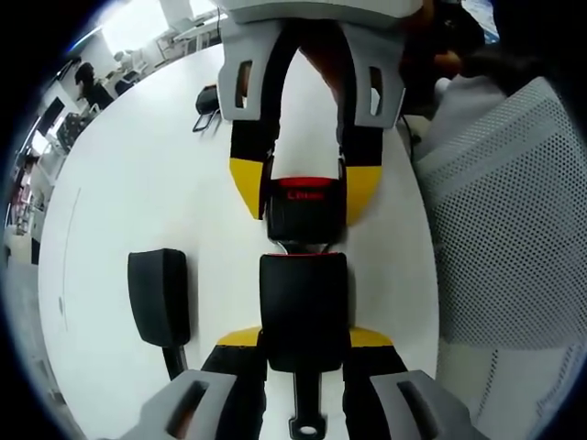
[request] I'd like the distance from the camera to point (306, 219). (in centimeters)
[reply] 11.8 cm.
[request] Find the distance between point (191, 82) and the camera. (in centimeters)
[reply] 22.1 cm.
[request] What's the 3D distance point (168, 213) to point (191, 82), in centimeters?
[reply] 26.3 cm.
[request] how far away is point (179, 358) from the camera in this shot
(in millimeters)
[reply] 108 mm.
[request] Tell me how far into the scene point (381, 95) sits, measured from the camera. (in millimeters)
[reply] 75 mm.
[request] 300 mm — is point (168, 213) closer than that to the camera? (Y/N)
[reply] Y.
